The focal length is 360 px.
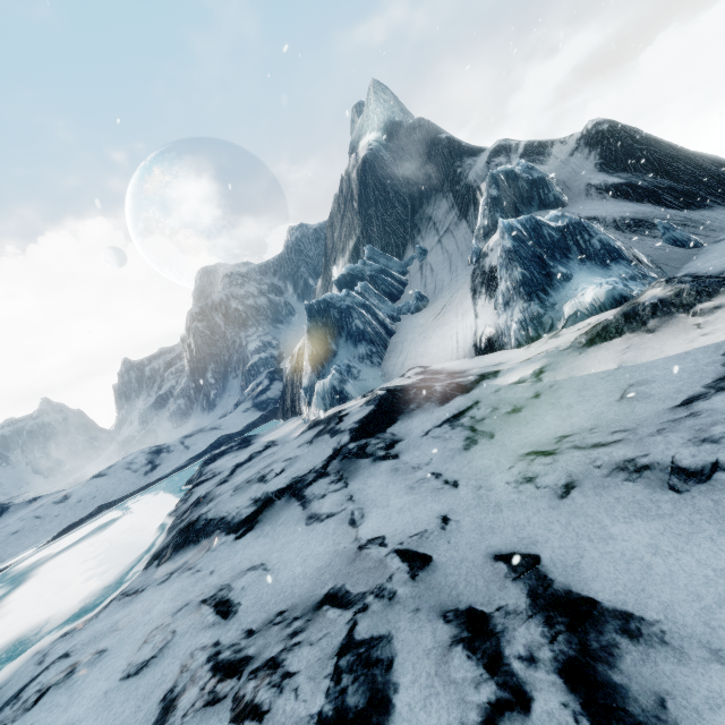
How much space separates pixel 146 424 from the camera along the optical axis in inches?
2719

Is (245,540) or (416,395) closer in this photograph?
(245,540)

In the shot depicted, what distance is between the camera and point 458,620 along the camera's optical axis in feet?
12.6

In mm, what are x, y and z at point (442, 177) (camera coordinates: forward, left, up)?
(38562, -8496, 19703)

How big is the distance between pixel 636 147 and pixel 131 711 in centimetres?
3504

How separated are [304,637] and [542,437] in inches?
220

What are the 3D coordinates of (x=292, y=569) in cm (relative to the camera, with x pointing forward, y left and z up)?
(659, 127, -376)

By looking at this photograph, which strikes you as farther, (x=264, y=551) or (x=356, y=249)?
(x=356, y=249)

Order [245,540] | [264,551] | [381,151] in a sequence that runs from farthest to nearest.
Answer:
[381,151], [245,540], [264,551]

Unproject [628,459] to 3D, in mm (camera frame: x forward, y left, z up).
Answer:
(5297, -3882, -1415)

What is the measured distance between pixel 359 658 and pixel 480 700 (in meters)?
1.28

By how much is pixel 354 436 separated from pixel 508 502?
6.09 meters

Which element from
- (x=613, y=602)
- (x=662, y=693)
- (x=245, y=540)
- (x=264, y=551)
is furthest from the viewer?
(x=245, y=540)

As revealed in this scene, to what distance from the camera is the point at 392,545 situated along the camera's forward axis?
573cm

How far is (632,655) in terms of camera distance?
2996 millimetres

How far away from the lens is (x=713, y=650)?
2.85m

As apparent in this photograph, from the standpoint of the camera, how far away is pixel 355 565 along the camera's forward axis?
5.65 m

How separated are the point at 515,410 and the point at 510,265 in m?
11.7

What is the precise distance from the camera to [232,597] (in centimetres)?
645

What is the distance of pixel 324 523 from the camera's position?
7.69 metres

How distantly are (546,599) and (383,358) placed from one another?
794 inches

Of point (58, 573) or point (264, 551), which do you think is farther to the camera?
point (58, 573)

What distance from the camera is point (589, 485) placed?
206 inches
